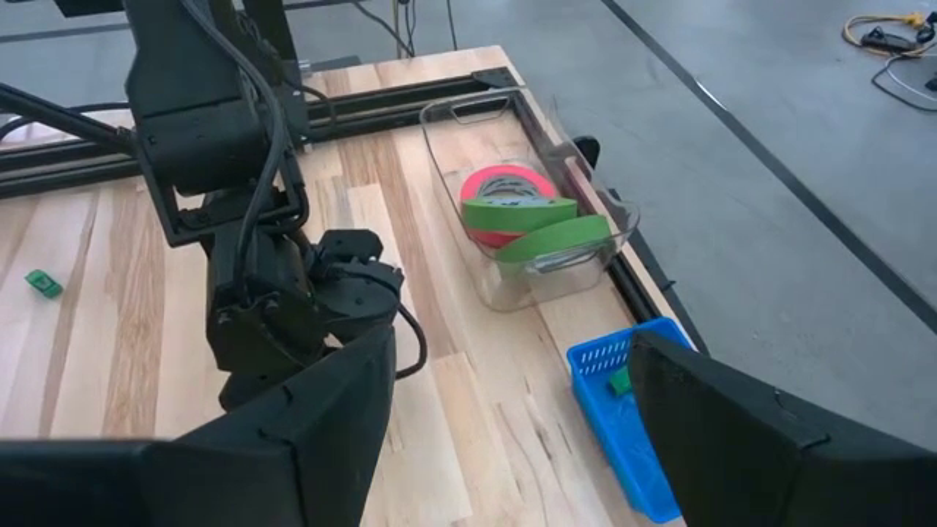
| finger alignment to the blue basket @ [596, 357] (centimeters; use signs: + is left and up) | (-11.0, -18.7) |
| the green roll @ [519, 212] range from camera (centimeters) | 45.6 |
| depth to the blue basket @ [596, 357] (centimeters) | 45.5 |
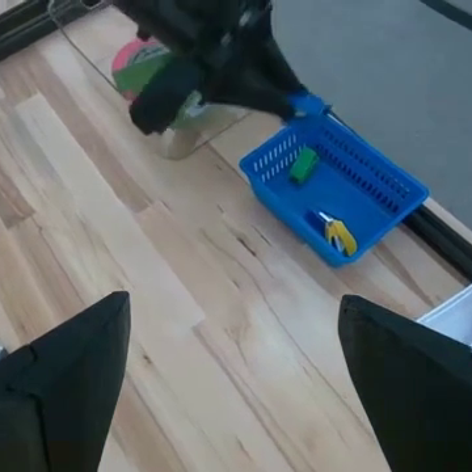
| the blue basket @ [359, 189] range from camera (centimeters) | 46.8 |
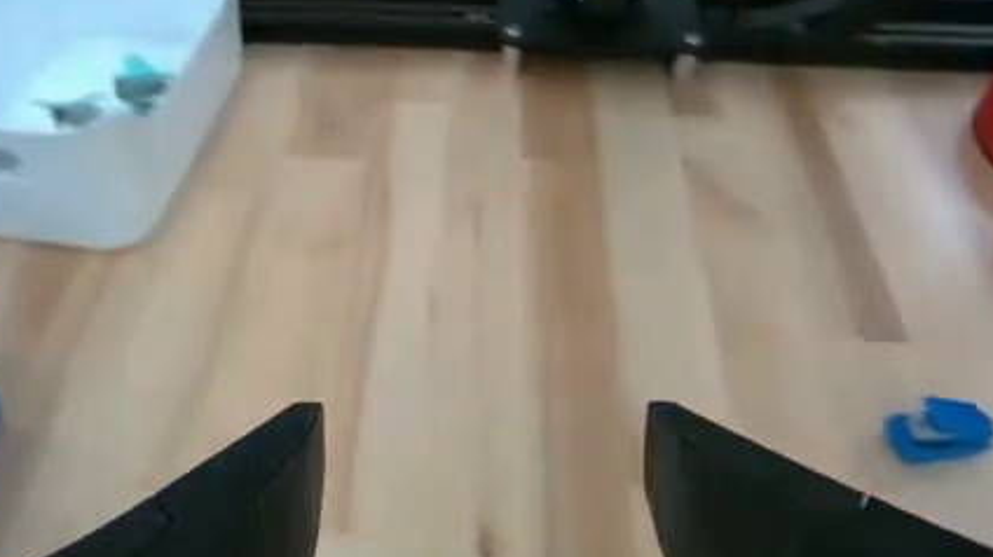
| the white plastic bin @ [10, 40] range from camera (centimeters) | 43.9 |
